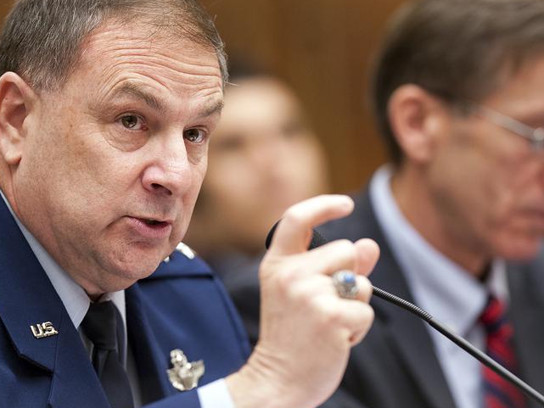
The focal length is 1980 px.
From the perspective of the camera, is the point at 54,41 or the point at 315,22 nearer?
the point at 54,41

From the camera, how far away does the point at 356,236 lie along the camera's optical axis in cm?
477

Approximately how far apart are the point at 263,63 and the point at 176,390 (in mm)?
4838

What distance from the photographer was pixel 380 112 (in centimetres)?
542

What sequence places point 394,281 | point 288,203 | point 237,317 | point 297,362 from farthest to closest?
point 288,203 → point 394,281 → point 237,317 → point 297,362

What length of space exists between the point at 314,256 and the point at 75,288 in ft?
1.83

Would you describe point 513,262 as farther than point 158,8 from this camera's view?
Yes

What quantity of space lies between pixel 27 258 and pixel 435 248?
93.9 inches

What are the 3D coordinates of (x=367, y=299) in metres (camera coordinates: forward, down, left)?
(2.37, 0.11, -0.11)

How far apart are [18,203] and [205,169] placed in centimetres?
27

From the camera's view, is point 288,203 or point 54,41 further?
point 288,203

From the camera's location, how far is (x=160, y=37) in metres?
2.61

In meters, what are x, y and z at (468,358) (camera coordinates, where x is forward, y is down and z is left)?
(4.73, 0.37, -0.47)

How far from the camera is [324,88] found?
8.05 m

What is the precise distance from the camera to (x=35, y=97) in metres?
2.62

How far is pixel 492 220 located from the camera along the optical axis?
4809mm

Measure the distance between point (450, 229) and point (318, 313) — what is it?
272 cm

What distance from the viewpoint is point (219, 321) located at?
3.24 metres

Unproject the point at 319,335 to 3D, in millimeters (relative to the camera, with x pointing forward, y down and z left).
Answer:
(2270, 151, -54)

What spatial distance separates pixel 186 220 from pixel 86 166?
0.22 metres

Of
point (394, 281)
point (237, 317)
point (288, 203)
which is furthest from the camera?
point (288, 203)

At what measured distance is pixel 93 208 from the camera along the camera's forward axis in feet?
8.43

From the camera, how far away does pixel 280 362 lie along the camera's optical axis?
2.30 m
